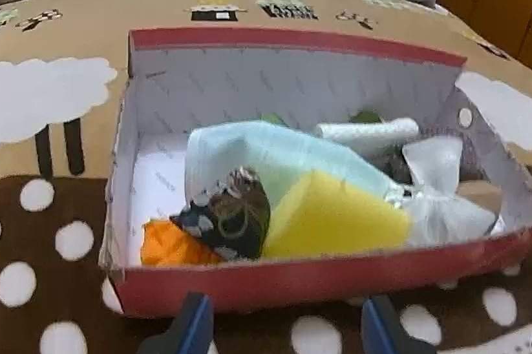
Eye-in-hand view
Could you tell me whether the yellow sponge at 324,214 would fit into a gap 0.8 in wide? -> No
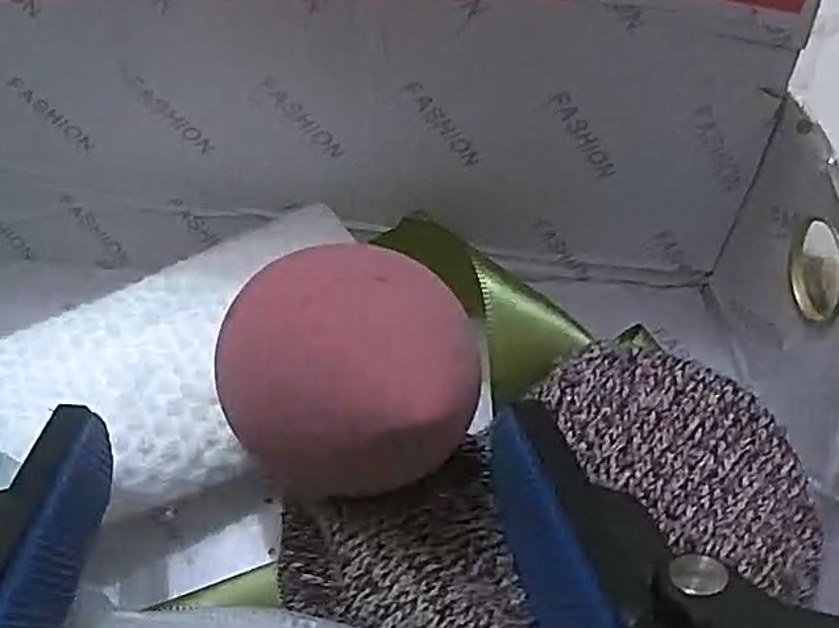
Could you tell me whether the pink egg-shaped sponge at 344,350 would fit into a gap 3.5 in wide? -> Yes
